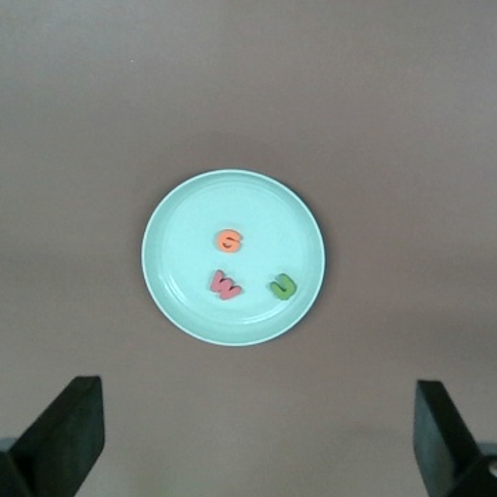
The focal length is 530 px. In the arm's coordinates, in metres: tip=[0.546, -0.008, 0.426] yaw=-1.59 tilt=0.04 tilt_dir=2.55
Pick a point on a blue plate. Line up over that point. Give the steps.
Blue plate: at (232, 243)
Spot straight below the gripper: (292, 198)
Gap right in the image ≈ -0.067 m
Gap up in the image ≈ -0.053 m
Image right, in the arm's axes = (cos(yaw), sin(yaw)) = (cos(-1.59), sin(-1.59)) = (-0.019, -1.000)
Image up, in the arm's axes = (-sin(yaw), cos(yaw)) = (1.000, -0.019)
Move = gap right * image right + gap up * image up = -0.067 * (-0.019, -1.000) + (-0.053) * (1.000, -0.019) = (-0.052, 0.068) m
Target = tip + move = (0.546, -0.008) + (-0.052, 0.068) = (0.494, 0.060) m
Distance to move = sqrt((-0.052)^2 + 0.068^2) = 0.086 m
Lined up before moving (within 0.02 m)? 0.086 >= 0.02, so no
